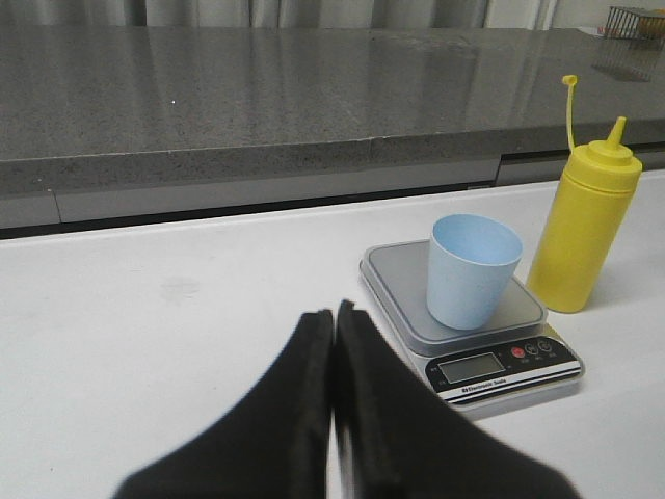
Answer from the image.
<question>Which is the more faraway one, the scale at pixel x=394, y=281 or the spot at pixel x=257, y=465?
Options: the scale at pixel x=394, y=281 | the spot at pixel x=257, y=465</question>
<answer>the scale at pixel x=394, y=281</answer>
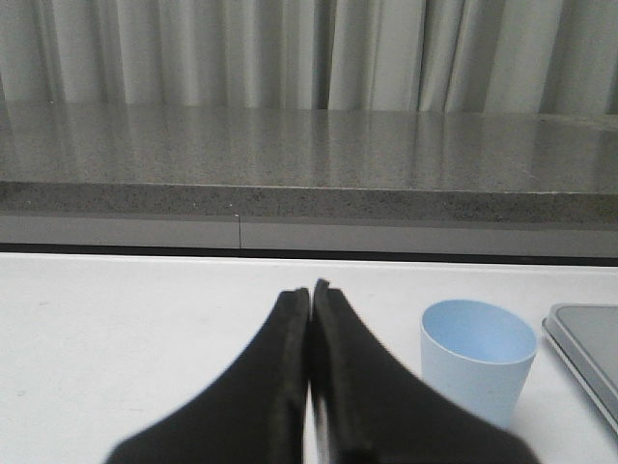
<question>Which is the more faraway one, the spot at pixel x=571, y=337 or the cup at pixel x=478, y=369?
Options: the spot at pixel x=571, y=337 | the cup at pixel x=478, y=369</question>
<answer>the spot at pixel x=571, y=337</answer>
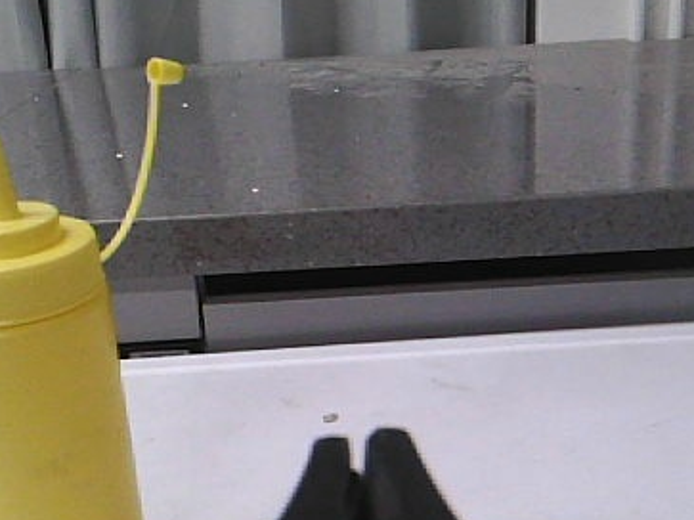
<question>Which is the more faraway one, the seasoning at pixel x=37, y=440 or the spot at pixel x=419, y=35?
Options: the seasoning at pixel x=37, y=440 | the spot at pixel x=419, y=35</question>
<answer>the spot at pixel x=419, y=35</answer>
